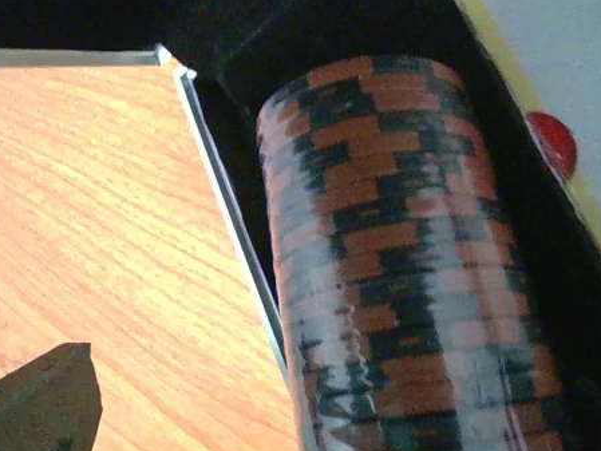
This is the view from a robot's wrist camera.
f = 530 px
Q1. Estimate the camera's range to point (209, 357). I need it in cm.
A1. 16.0 cm

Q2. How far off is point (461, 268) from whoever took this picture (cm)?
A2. 6.9 cm

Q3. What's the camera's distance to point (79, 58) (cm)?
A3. 9.3 cm

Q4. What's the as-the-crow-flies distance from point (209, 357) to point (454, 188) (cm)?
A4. 10.9 cm

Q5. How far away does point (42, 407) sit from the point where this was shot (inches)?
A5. 3.1 in

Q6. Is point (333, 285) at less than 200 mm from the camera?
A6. yes

